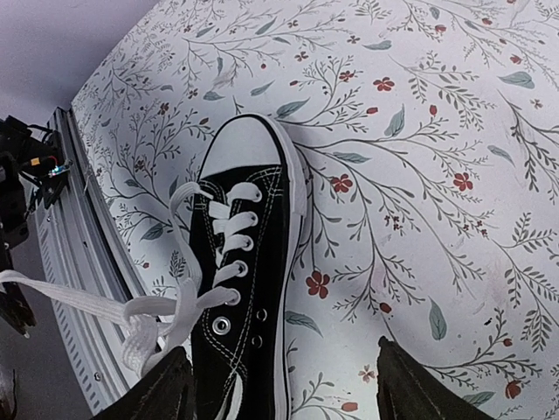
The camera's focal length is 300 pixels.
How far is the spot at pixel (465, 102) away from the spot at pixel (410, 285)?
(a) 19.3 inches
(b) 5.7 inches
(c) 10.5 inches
(b) 5.7 inches
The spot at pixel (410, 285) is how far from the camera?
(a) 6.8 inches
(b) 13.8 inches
(a) 6.8 inches
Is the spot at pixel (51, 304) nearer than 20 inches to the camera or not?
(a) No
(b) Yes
(b) Yes
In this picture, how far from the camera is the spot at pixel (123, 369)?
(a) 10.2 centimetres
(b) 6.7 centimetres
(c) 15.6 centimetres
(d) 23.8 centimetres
(d) 23.8 centimetres
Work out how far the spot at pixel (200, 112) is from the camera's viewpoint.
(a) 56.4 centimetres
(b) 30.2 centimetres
(b) 30.2 centimetres
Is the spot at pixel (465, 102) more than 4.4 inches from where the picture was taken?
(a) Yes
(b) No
(a) Yes
